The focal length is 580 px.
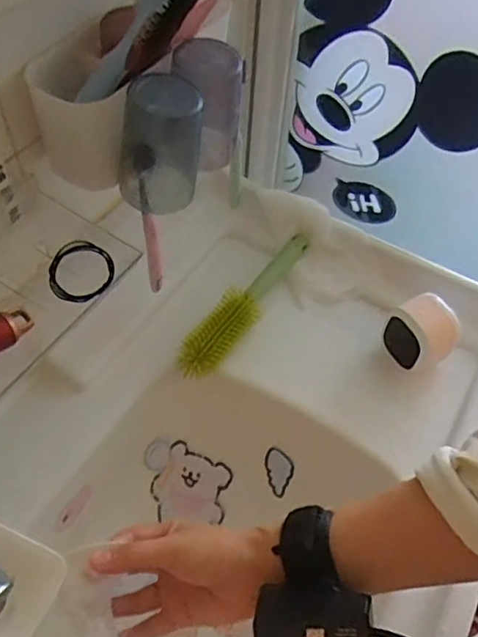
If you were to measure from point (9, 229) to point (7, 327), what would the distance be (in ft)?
0.380

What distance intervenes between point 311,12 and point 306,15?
19 mm

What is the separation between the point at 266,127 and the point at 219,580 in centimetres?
59.8

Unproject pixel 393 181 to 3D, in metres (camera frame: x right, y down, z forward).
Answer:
(0.202, -0.180, 0.755)

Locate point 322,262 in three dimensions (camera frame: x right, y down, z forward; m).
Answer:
(0.095, -0.064, 0.661)

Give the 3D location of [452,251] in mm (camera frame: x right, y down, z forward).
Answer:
(294, -93, 795)

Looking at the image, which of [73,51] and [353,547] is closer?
[353,547]

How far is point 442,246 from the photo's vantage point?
0.796 m

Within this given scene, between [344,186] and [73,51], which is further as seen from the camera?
[344,186]

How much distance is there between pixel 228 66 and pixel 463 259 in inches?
19.10

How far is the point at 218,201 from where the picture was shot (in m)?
0.695

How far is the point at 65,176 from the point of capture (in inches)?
19.24

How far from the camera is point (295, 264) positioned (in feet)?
2.216

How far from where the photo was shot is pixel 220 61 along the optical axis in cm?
44.9

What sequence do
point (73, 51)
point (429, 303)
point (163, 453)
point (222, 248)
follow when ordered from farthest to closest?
point (222, 248) → point (163, 453) → point (429, 303) → point (73, 51)

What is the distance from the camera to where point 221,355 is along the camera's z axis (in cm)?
58.6

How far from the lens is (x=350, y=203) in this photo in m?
0.819

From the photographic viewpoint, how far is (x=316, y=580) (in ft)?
1.224

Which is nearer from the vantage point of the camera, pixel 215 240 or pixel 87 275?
pixel 87 275

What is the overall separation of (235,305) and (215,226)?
14.1 centimetres

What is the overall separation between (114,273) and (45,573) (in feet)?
0.796

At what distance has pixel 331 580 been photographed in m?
0.375

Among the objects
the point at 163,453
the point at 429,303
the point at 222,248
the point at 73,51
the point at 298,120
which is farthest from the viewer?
the point at 298,120
